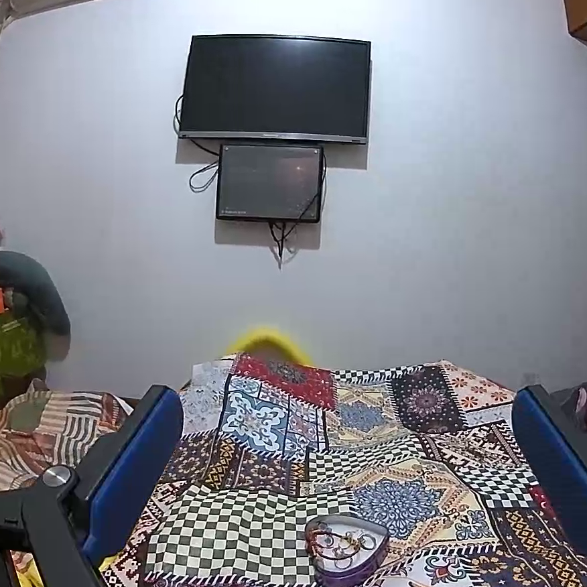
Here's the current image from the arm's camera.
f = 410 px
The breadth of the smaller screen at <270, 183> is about 41 cm.
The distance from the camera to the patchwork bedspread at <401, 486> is 55 cm.
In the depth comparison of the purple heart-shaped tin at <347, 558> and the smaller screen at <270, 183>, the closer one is the purple heart-shaped tin.
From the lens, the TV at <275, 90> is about 145 cm away.
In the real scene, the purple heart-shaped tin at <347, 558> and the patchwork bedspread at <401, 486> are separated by 18 cm, point to point.
